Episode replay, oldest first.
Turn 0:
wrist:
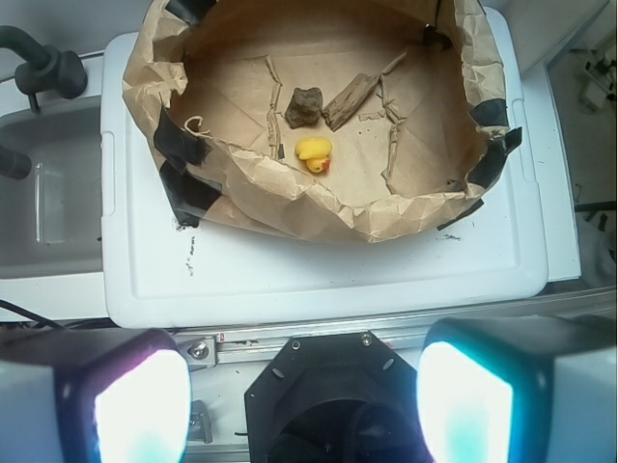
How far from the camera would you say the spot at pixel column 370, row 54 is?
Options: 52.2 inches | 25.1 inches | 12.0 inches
12.0 inches

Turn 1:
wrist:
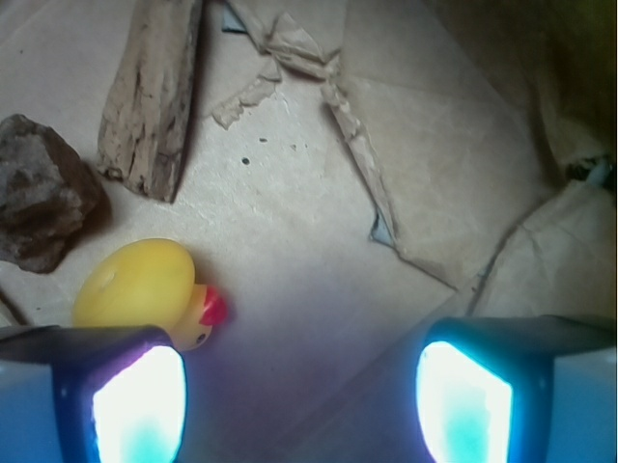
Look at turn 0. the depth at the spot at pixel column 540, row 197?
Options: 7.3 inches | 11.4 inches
11.4 inches

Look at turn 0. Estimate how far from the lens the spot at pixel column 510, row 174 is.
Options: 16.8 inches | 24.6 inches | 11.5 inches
11.5 inches

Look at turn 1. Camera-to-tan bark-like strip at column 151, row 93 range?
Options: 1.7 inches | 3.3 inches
3.3 inches

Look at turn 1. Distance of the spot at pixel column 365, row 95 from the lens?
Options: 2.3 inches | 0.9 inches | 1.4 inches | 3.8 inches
3.8 inches

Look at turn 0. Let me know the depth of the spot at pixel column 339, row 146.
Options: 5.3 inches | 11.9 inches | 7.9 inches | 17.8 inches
11.9 inches

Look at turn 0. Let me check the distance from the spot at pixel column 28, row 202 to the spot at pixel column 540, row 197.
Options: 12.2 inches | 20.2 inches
20.2 inches

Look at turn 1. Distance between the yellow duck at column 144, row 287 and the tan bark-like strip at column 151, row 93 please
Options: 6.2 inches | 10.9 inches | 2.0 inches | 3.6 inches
2.0 inches

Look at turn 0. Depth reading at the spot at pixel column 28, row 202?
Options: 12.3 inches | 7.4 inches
12.3 inches

